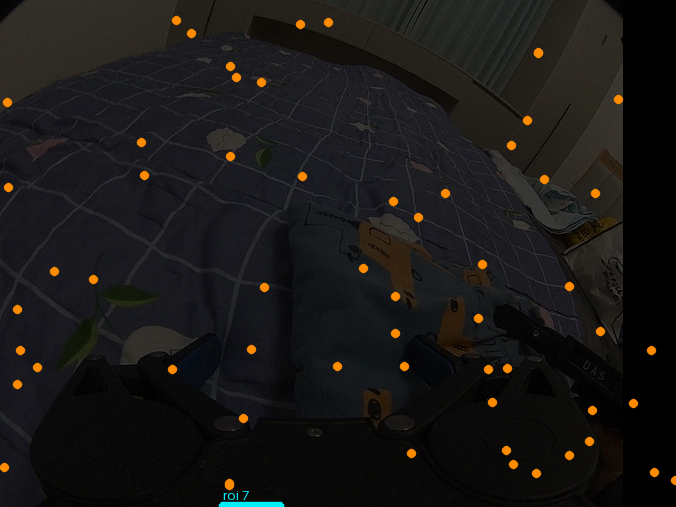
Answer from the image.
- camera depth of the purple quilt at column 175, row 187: 20 centimetres
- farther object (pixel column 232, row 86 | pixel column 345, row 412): pixel column 232, row 86
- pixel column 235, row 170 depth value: 24 centimetres
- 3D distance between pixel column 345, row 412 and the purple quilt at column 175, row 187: 20 centimetres
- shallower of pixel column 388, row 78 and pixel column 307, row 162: pixel column 307, row 162
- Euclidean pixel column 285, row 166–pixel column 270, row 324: 18 centimetres
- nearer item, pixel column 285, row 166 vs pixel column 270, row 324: pixel column 270, row 324
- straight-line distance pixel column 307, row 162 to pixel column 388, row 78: 99 centimetres
